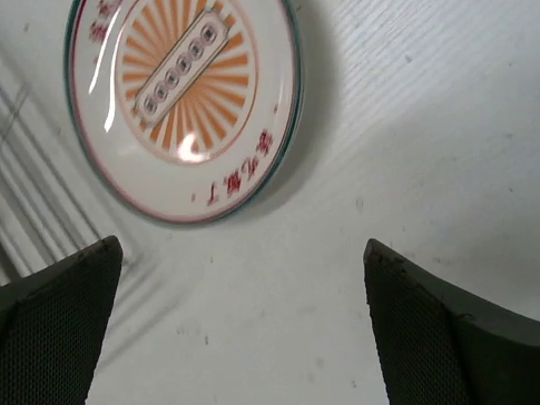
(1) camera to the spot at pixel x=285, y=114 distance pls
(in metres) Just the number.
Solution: 0.259
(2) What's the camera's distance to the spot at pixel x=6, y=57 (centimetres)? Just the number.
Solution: 40.5
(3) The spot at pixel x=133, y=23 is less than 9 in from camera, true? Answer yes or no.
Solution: No.
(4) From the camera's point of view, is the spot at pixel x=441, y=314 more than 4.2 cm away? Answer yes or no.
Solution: Yes.
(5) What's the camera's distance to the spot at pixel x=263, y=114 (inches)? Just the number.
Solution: 10.7
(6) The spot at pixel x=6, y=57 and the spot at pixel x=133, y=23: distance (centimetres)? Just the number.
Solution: 18.3
